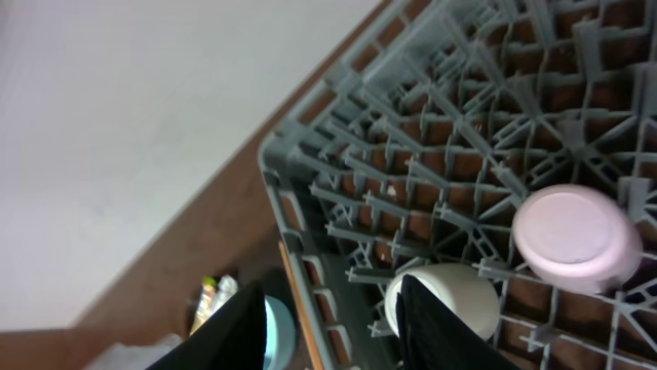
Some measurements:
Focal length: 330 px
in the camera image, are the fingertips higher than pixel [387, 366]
Yes
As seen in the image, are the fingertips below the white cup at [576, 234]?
Yes
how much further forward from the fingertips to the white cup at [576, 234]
About 96 millimetres
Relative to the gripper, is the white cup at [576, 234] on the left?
No
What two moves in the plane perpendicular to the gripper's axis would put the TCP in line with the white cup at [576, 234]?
Right by 149 millimetres, down by 38 millimetres
